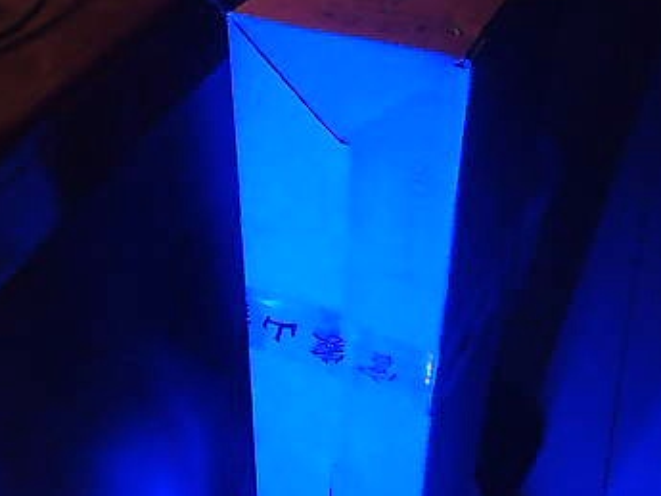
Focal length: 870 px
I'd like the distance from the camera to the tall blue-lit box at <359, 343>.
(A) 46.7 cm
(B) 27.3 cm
(A)
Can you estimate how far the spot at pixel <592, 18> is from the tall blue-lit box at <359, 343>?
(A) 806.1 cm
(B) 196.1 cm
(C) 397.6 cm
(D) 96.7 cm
(B)
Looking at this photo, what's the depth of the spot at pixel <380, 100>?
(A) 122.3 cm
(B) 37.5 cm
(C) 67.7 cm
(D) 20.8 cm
(B)
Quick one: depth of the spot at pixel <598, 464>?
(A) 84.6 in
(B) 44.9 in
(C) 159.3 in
(B)
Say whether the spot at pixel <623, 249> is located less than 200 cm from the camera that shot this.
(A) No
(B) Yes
(B)
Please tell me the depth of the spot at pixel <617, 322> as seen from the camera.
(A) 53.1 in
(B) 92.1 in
(A)
